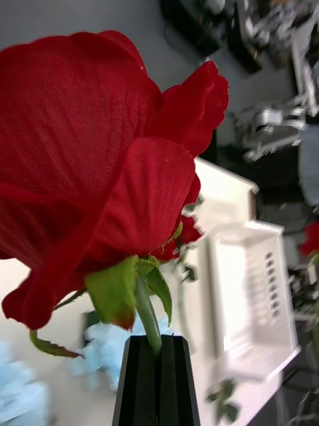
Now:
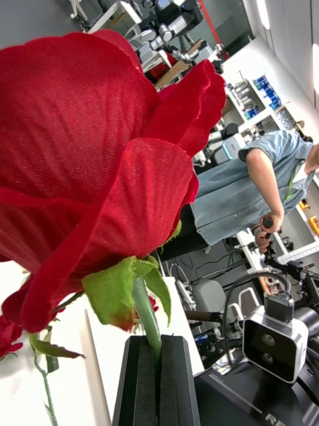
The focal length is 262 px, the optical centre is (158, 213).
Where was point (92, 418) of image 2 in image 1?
[202, 322]
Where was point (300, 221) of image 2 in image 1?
out of view
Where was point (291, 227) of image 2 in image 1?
out of view
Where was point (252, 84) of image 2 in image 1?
out of view
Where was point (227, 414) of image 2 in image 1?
out of view
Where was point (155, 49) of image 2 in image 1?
out of view
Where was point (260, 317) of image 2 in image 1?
out of view
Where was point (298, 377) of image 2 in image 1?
out of view
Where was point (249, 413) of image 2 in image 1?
out of view
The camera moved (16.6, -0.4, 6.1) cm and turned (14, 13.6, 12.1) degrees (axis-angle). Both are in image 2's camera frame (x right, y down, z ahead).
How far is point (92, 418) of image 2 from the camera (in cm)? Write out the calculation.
Same point in image 1: (202, 322)
Lens distortion: too large to triangulate
Depth by eye ≈ 50.7 cm
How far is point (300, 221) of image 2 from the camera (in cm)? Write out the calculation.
Same point in image 1: out of view, so can't triangulate
Depth by eye ≈ 496.2 cm
